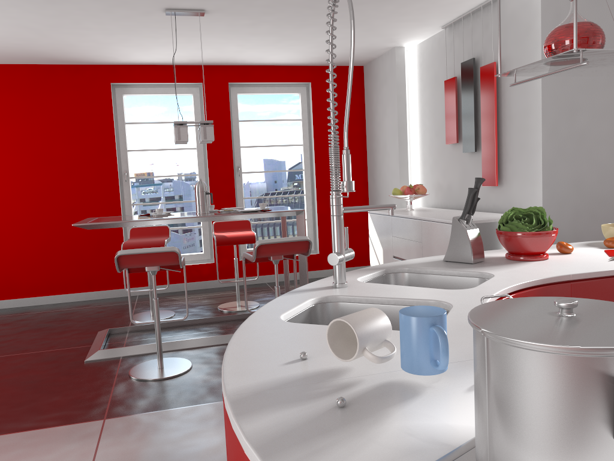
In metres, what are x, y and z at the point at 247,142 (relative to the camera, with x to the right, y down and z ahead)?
(-0.72, -1.06, 6.45)

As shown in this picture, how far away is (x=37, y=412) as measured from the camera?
3013mm

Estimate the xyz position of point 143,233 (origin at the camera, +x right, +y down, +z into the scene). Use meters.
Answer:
(-1.60, 0.03, 5.19)

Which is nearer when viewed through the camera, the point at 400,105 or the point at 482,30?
the point at 482,30

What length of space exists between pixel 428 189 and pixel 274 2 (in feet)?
8.35

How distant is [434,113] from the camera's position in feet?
17.7

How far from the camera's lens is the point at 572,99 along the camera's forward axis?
3.30 m

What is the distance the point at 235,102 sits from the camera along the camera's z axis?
20.9 ft

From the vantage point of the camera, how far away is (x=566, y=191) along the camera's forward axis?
3402 millimetres

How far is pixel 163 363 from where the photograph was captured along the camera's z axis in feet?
12.1

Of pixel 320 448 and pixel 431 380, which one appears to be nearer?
pixel 320 448

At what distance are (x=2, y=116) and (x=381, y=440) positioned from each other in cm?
614

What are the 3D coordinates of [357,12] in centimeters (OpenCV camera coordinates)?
(42, -182, 445)

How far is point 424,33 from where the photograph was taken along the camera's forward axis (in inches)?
206

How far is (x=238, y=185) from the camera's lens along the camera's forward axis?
6.45m

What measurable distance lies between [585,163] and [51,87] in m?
5.24

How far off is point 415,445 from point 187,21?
4.43m

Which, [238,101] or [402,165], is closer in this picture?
[402,165]

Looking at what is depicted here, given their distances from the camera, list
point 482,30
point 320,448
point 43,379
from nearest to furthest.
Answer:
point 320,448 < point 43,379 < point 482,30

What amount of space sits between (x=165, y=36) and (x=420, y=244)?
9.74ft

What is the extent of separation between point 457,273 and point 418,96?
13.7ft

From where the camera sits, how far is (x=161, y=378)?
3416 mm

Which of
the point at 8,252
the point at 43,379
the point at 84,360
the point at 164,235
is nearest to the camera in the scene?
the point at 43,379
